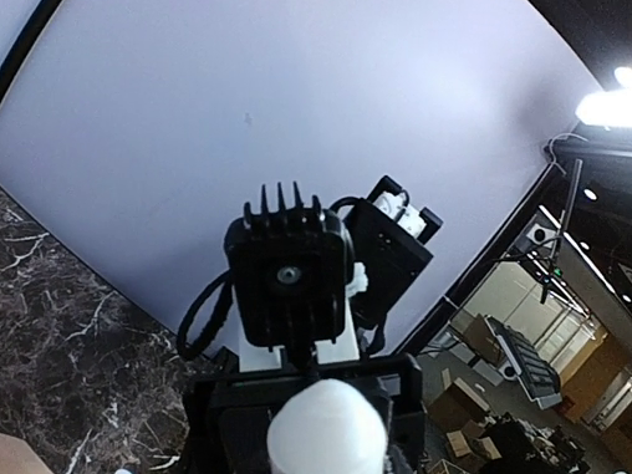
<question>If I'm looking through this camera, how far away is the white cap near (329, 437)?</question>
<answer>Maybe 6.6 cm.</answer>
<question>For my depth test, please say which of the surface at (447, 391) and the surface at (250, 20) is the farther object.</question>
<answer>That's the surface at (447, 391).</answer>
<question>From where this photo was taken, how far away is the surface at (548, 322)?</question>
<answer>Looks like 491.8 cm.</answer>
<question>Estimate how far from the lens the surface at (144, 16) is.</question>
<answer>Looks like 69.6 cm.</answer>
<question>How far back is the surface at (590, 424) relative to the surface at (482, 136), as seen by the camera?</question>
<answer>Around 392.0 cm deeper.</answer>
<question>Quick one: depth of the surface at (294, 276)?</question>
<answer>It's 13.5 cm away.</answer>
